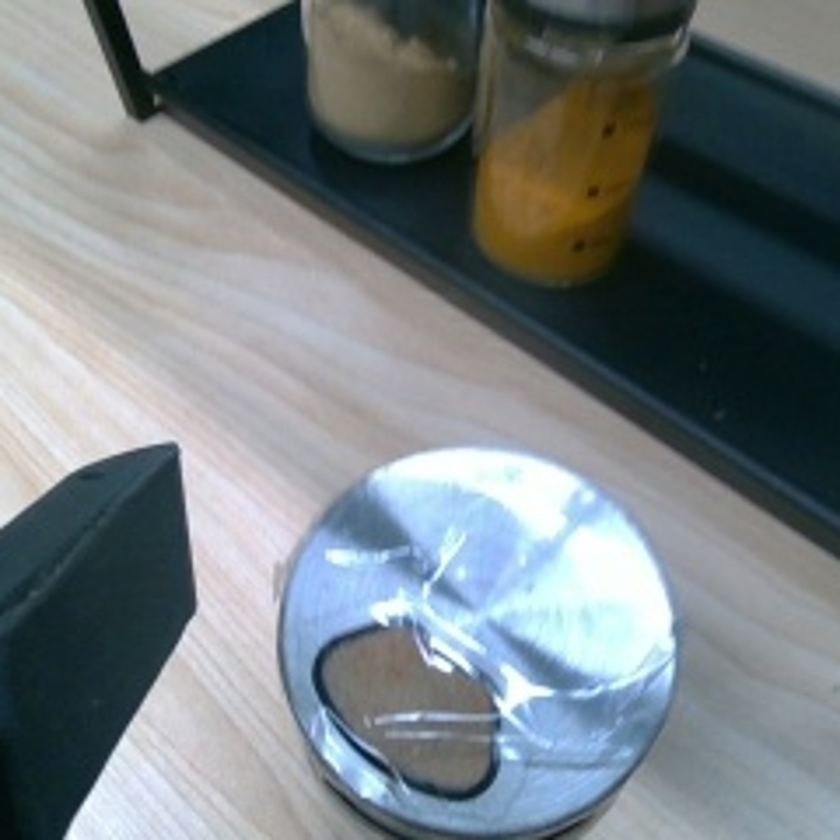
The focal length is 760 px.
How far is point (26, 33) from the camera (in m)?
0.36
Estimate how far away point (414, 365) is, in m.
0.25
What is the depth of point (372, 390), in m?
0.25
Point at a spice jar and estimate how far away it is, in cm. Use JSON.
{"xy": [582, 57], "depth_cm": 19.4}
